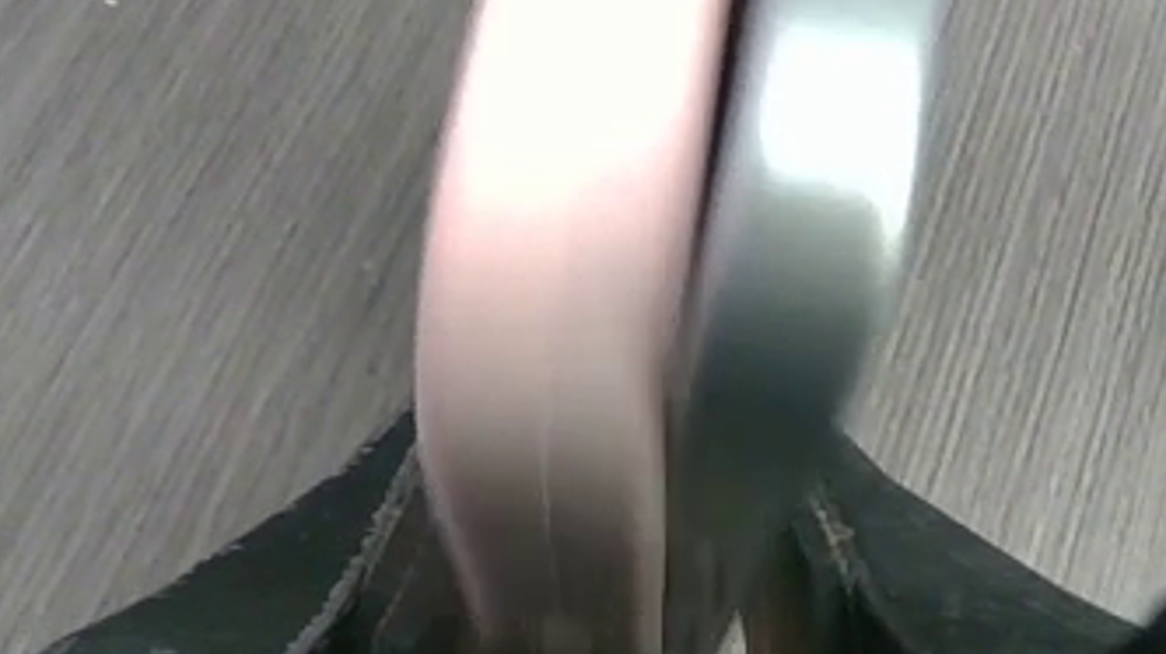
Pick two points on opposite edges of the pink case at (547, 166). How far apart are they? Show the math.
Actual size ≈ 1.1 cm
Opposite edges: (443, 155), (700, 184)
Apparent size = sqrt((700 - 443)^2 + (184 - 155)^2) = 259 px
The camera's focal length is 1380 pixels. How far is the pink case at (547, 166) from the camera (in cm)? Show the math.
Depth = focal length * actual size / apparent size = 1380 * 1.1 / 259 = 5.9 cm
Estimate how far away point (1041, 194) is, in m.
0.23
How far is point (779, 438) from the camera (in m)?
0.07
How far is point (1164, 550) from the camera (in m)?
0.21
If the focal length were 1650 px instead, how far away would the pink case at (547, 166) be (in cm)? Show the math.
Depth = focal length * actual size / apparent size = 1650 * 1.1 / 259 = 7.0 cm
